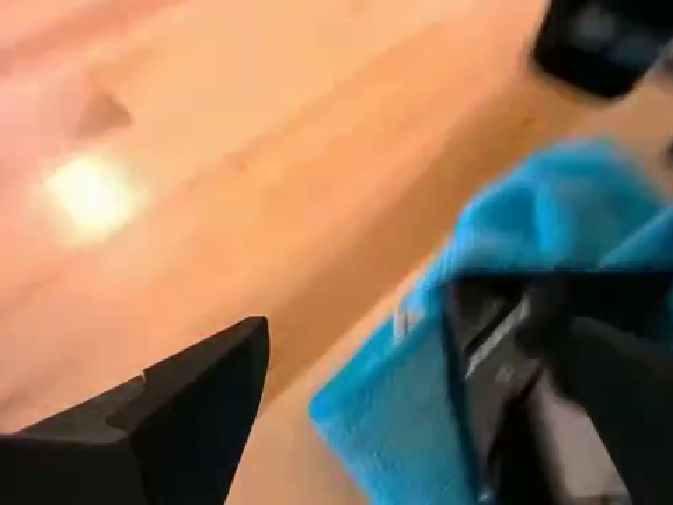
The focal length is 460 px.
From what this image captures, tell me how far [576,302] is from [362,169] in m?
0.106

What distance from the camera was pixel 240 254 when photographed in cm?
18.1

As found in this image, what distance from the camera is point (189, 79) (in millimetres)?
226

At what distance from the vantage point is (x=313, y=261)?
0.180 metres

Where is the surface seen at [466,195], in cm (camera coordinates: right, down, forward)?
(5.8, -2.5, 19.7)

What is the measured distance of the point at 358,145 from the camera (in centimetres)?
20.7

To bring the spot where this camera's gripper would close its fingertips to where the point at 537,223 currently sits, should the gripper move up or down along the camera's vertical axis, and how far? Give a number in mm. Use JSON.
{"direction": "up", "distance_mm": 30}

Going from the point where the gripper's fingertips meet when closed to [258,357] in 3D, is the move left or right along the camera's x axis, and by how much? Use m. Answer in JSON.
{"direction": "left", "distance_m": 0.037}

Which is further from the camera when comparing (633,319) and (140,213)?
(140,213)

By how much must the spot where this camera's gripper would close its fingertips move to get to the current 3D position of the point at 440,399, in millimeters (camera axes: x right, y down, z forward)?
(11, 24, 25)

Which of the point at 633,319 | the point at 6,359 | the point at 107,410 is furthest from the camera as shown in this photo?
the point at 6,359

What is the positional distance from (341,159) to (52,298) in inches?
4.84

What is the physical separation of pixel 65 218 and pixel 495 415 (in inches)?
6.86

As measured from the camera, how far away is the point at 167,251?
0.593ft

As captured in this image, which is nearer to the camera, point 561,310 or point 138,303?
point 561,310

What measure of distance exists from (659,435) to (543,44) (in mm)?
138

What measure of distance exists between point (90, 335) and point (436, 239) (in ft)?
0.439

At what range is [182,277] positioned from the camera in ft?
0.578

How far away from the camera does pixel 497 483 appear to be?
124 mm

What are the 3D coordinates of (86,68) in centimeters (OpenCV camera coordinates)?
(-12.1, -9.0, 23.2)

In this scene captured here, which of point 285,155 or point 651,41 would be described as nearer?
point 651,41

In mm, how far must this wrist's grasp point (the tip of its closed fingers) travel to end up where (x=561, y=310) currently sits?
53

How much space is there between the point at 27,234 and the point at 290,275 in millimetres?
101

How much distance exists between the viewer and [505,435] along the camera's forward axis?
12.8 centimetres

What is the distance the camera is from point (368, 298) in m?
0.174

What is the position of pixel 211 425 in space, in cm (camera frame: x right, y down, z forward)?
(-2.1, 3.0, 8.0)

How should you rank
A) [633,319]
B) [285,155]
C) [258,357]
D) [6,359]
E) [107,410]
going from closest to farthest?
1. [107,410]
2. [258,357]
3. [633,319]
4. [6,359]
5. [285,155]
